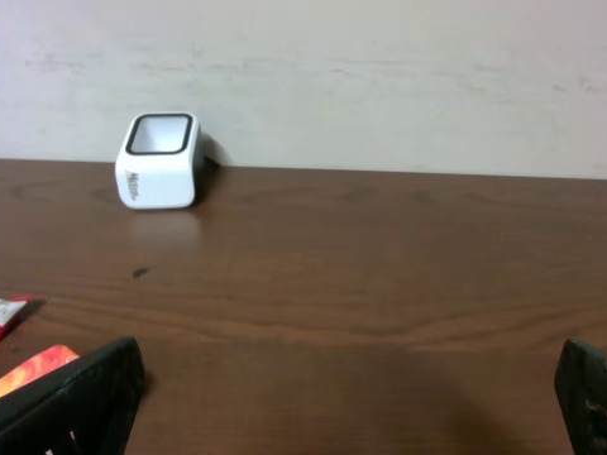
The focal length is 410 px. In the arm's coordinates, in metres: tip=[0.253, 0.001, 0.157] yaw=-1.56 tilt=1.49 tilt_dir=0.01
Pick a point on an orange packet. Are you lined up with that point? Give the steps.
Orange packet: at (58, 354)
Spot straight below the gripper: below the image
Gap right in the image: about -0.191 m
Gap up in the image: about 0.125 m
Image right, in the arm's axes = (cos(yaw), sin(yaw)) = (cos(-1.56), sin(-1.56)) = (0.011, -1.000)
Image up, in the arm's axes = (-sin(yaw), cos(yaw)) = (1.000, 0.011)
Move = gap right * image right + gap up * image up = -0.191 * (0.011, -1.000) + 0.125 * (1.000, 0.011) = (0.123, 0.192) m
Goal = tip + move = (0.253, 0.001) + (0.123, 0.192) = (0.376, 0.193) m
Distance to move = sqrt(0.123^2 + 0.192^2) = 0.228 m
Lined up (within 0.02 m)? 0.228 >= 0.02, so no
